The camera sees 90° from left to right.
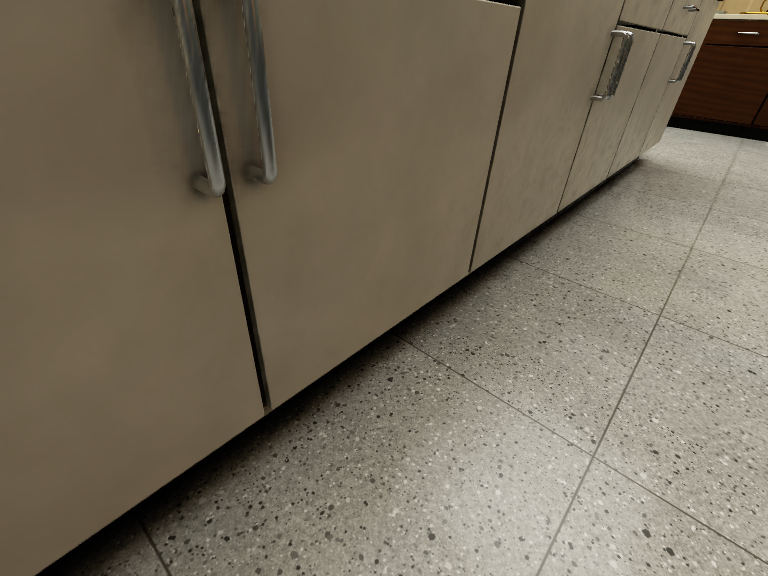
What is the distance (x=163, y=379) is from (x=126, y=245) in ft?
0.547

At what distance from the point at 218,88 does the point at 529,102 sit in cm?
71.9

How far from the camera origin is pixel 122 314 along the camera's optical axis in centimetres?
36.9

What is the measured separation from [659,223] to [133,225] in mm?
1952

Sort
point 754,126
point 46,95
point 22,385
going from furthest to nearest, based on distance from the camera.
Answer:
1. point 754,126
2. point 22,385
3. point 46,95

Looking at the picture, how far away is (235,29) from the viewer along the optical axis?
0.342m

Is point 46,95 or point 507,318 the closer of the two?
point 46,95

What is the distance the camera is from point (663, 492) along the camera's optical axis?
652 mm

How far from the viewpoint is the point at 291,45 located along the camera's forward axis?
0.386 meters

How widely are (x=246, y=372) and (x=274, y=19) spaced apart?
416mm

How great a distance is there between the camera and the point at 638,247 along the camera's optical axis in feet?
4.750

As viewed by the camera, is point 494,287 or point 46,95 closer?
point 46,95

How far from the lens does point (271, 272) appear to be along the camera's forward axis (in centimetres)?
48.7

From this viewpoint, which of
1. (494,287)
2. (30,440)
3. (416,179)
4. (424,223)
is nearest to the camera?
(30,440)

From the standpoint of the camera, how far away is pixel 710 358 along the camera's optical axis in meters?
0.943

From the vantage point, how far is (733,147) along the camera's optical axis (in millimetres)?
3075

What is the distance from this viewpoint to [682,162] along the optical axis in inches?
101.62

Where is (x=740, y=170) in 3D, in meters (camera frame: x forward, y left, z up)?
(2.479, -2.322, 0.765)

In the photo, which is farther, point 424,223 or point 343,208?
point 424,223

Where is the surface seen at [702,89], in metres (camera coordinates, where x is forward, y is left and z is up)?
(3.434, -2.874, 1.791)

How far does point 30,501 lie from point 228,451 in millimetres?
319

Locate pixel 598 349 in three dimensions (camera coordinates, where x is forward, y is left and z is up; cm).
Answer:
(95.1, -53.6, -15.4)

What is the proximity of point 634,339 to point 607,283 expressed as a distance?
0.279 meters
